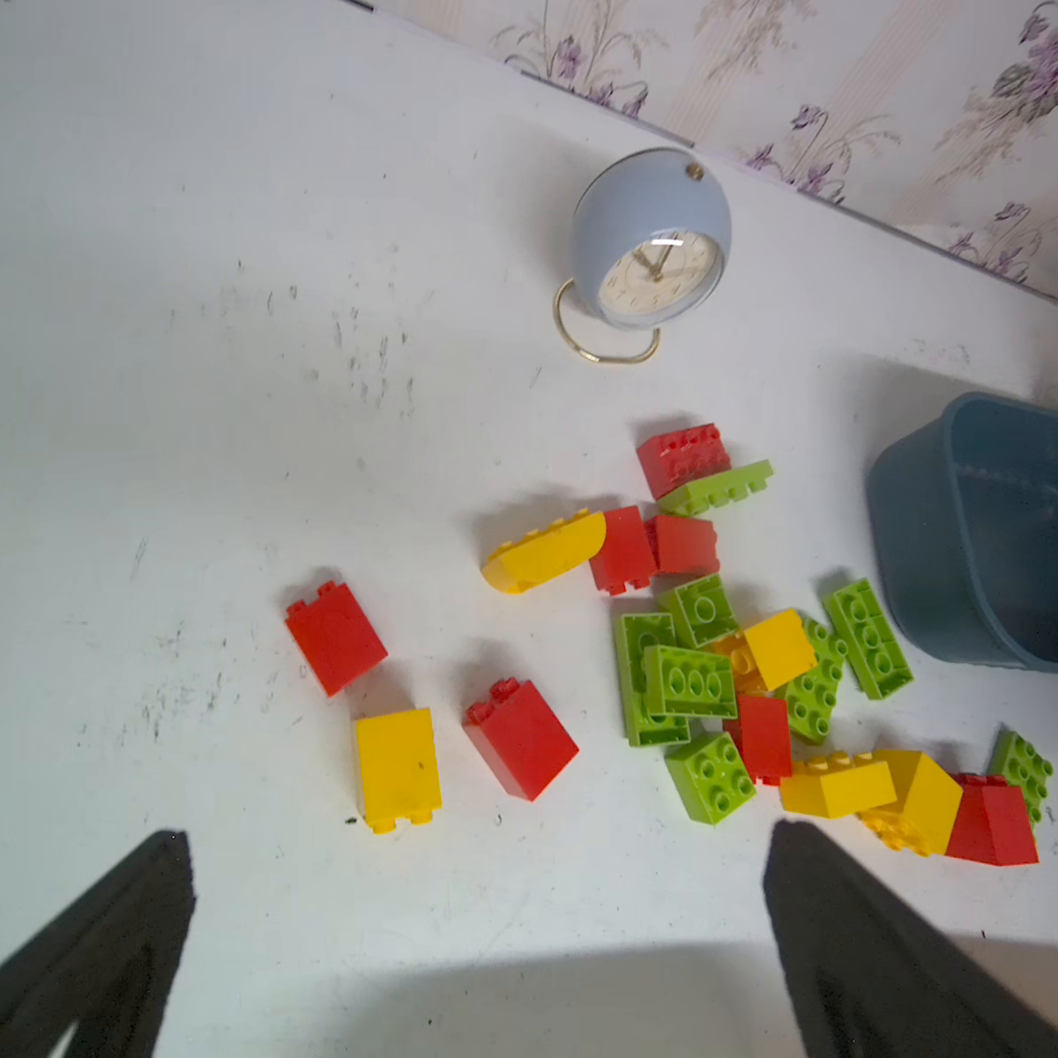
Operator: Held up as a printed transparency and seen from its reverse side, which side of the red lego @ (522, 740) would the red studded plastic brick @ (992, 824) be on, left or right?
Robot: left
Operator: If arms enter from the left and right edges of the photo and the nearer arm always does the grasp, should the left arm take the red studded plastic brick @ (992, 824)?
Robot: no
